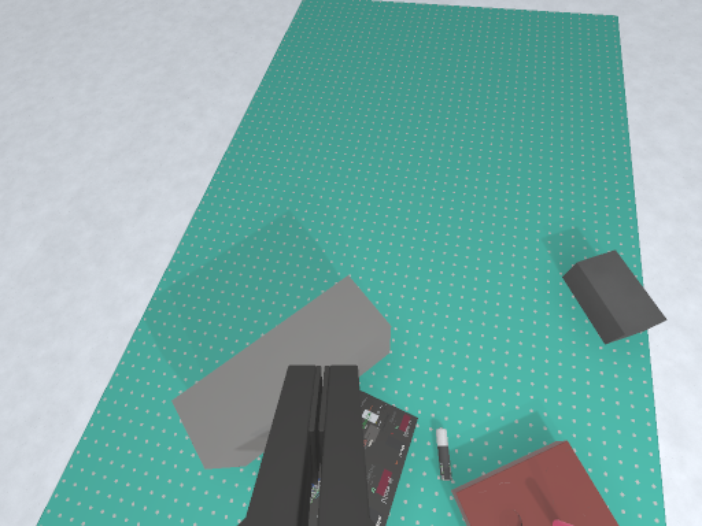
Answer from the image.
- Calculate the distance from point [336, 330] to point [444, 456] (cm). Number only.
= 16
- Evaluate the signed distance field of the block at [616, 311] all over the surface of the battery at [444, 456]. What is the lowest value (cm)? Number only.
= 20
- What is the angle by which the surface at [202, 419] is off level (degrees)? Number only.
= 0
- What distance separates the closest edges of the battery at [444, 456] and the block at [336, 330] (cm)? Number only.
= 9
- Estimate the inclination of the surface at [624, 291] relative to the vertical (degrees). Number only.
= 90
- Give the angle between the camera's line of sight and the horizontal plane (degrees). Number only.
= 63
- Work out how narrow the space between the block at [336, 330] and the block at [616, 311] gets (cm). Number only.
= 22
